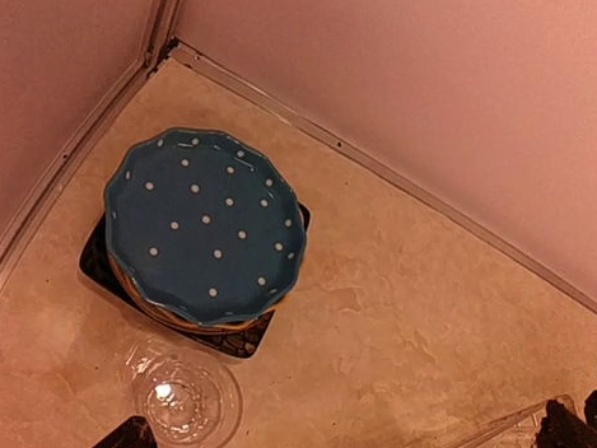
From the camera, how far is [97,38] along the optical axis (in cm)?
41.7

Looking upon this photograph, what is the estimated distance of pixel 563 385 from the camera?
1.981 ft

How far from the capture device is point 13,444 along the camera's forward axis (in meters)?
0.31

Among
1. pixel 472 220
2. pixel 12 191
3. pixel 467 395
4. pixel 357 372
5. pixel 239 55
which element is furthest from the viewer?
pixel 472 220

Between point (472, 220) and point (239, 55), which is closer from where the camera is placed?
point (239, 55)

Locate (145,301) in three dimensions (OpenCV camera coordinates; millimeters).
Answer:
(-128, 64, 358)

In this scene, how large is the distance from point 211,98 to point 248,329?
295 mm

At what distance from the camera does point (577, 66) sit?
41.9 centimetres

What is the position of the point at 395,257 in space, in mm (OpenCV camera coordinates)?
(124, 44, 569)

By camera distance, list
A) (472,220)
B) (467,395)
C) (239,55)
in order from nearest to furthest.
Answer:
(467,395) < (239,55) < (472,220)

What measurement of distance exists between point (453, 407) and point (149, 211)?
422 millimetres

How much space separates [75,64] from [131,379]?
1.023ft

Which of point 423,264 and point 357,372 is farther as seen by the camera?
point 423,264

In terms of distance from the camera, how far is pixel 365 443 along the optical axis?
1.465ft

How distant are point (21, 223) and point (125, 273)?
0.553ft

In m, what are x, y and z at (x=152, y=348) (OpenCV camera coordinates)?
(-0.141, 0.117, 0.404)

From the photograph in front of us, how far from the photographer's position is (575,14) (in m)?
0.37

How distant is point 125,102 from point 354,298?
1.186 feet

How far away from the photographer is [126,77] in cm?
53.8

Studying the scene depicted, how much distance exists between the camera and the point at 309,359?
465 millimetres

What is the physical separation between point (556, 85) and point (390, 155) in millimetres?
258

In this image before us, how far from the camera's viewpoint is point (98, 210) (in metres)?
0.44

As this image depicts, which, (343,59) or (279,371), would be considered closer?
(279,371)
